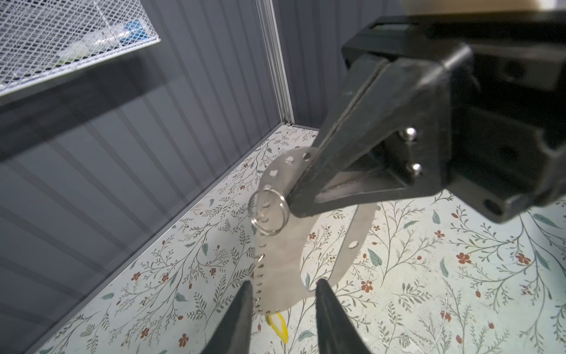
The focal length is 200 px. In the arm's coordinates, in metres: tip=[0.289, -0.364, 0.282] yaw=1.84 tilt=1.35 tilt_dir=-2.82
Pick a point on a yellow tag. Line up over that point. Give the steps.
Yellow tag: pixel (284, 334)
Where the gripper would land: below the image
Gap right in the image ≈ -0.059 m
Gap up in the image ≈ 0.053 m
Image right, in the arm's axes = (cos(yaw), sin(yaw)) = (cos(1.84), sin(1.84)) = (-0.266, 0.964)
Image up, in the arm's axes = (-sin(yaw), cos(yaw)) = (-0.964, -0.266)
Move = gap right · image right + gap up · image up = -0.059 · (-0.266, 0.964) + 0.053 · (-0.964, -0.266) = (-0.035, -0.071) m
Goal = tip + move = (0.289, -0.364) + (-0.035, -0.071) = (0.254, -0.435) m
Length of the move = √((-0.035)² + (-0.071)²) = 0.079 m
Lined up before the move (within 0.02 m)? 0.079 ≥ 0.02, so no
